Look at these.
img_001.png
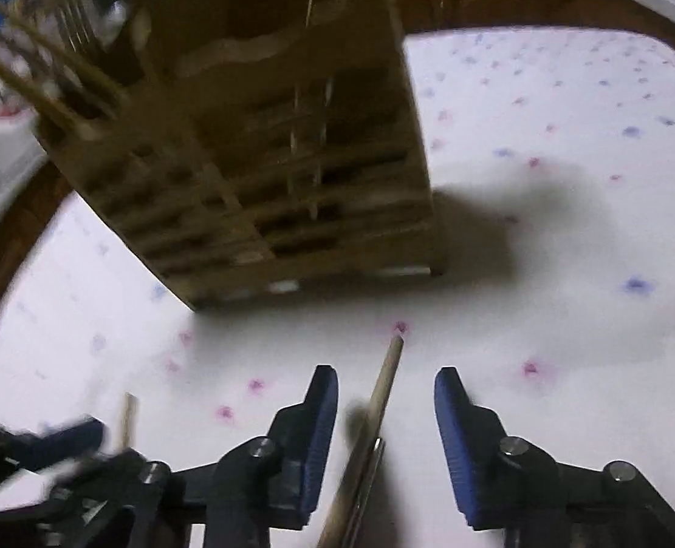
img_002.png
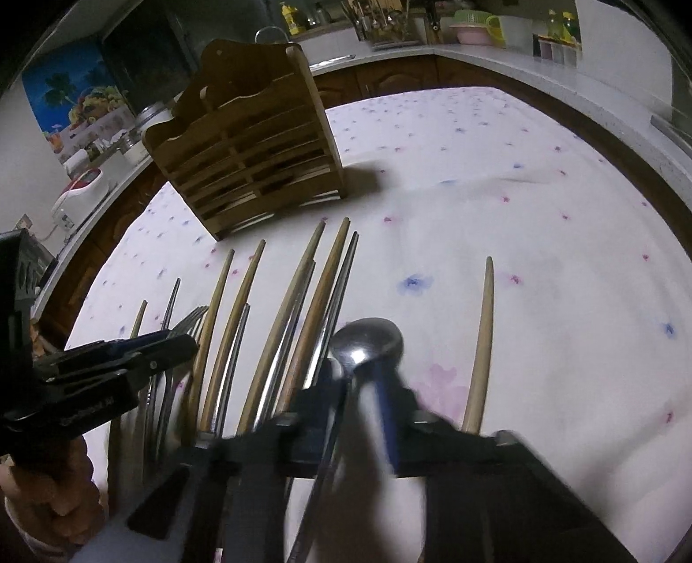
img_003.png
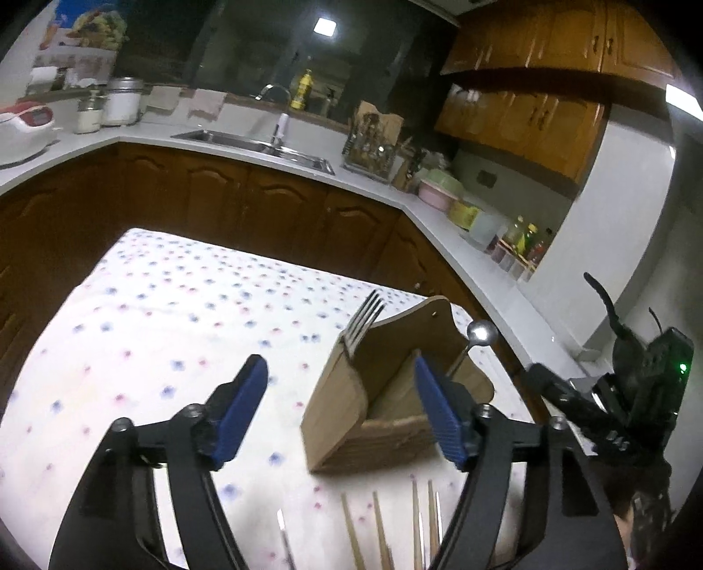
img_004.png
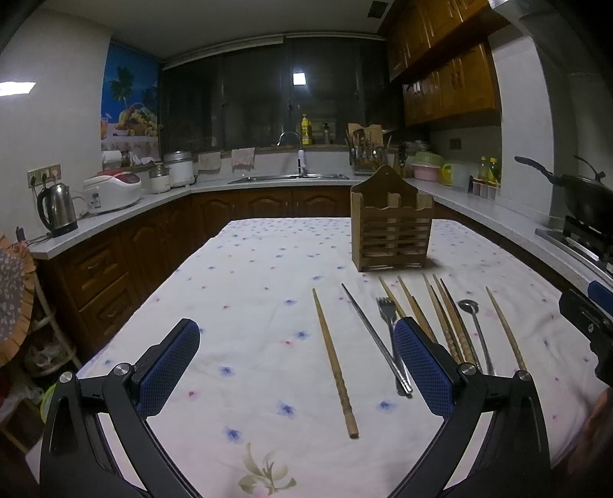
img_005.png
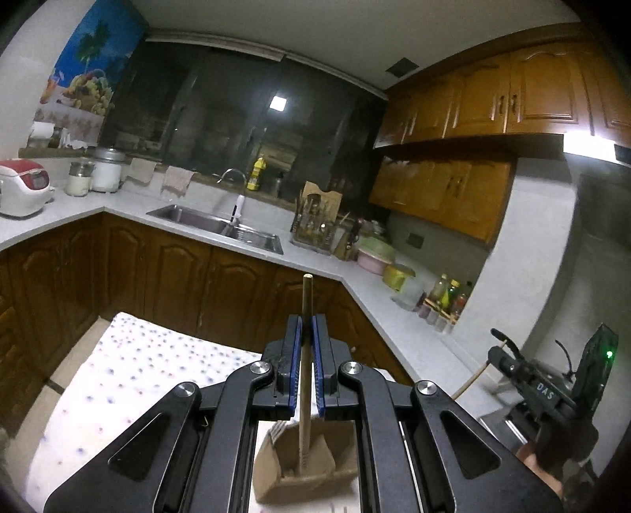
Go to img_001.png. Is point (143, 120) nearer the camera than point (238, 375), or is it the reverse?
point (143, 120)

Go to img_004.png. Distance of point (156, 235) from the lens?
~115.0 cm

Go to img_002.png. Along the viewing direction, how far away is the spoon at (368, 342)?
~12.8 cm

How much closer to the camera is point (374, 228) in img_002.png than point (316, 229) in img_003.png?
104.3 cm

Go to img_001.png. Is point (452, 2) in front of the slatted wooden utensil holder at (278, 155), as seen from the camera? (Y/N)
N

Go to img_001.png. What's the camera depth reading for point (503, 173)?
~18.7 cm

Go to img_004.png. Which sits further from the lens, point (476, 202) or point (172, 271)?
point (172, 271)

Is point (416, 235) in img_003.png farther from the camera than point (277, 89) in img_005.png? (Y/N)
N

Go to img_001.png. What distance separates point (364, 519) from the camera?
~10.8 cm

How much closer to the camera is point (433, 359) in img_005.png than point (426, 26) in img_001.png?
20.5 cm

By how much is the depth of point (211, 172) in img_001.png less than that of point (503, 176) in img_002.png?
6.0 cm

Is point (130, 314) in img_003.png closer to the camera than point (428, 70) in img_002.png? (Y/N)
Y

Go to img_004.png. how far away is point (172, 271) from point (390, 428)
~142.3 cm

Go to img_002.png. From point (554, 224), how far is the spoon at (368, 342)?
~15.0 cm

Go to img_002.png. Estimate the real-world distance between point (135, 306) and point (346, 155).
~29.3 cm

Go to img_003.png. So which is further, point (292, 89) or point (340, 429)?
point (292, 89)

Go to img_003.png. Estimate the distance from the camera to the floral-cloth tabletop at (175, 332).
~29.2 cm

